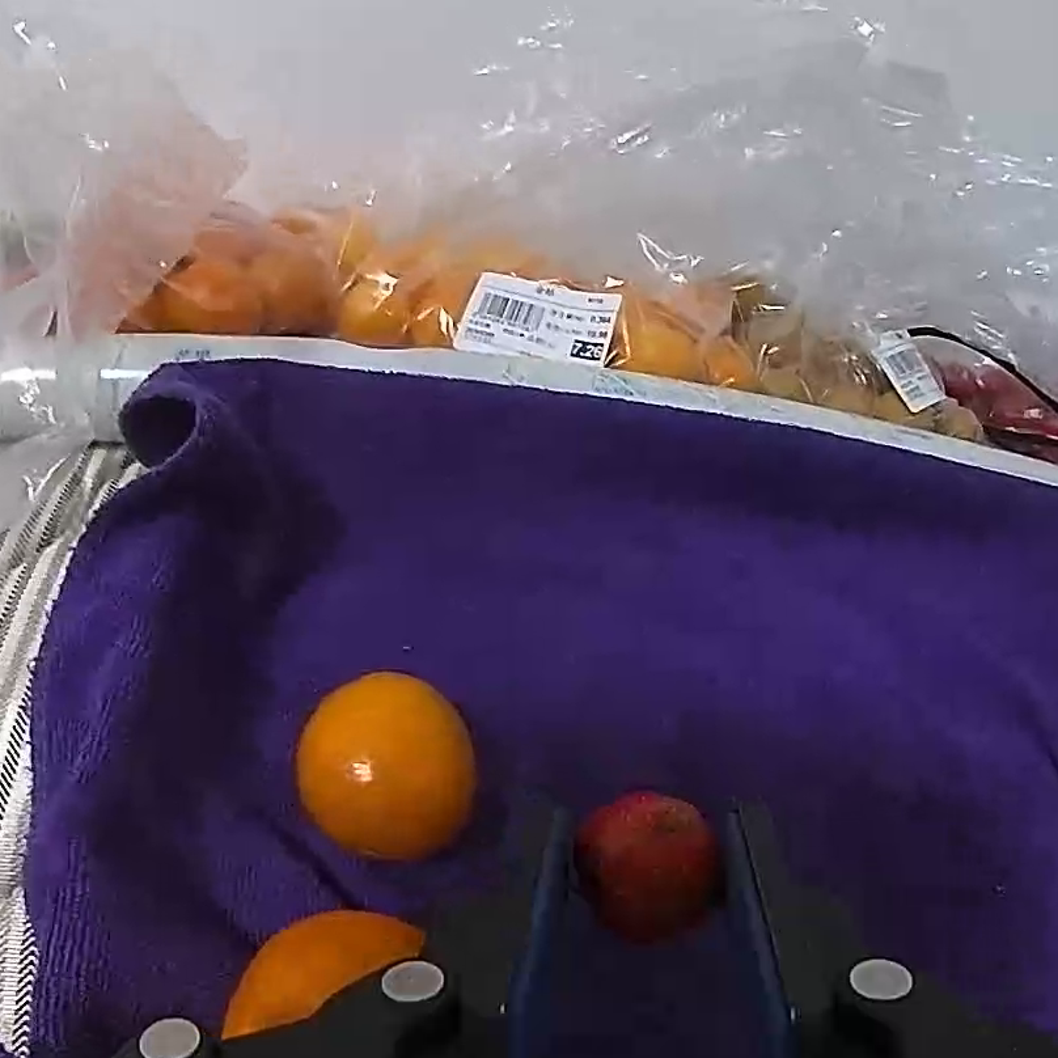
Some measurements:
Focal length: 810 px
If a robot used the large orange at (388,764)'s position as its estimate of where the small red fruit at (650,862) is, which way would that estimate be off in the image, right or left?
left
Suppose a tracker confused the two and placed the large orange at (388,764) at the small red fruit at (650,862)'s location. In the image, is its error toward the left or right?
right
